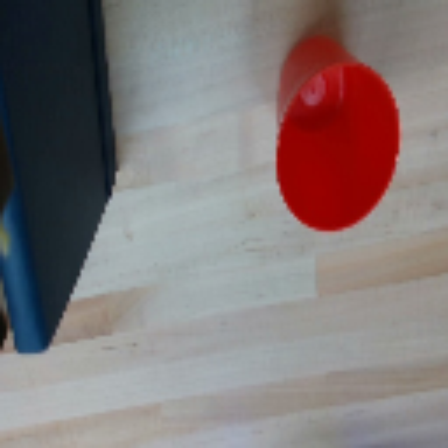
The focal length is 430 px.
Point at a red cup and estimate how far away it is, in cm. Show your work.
Location: (341, 145)
Edge pixels: (278, 133), (397, 133)
Size in pixels = 397 - 278 = 119 px
Real size ≈ 8.8 cm
Distance = focal length × real size / size in pixels = 430 × 8.8 / 119 = 31.8 cm
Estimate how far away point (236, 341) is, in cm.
42.9
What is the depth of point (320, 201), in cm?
30.9
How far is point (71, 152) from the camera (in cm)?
25.8
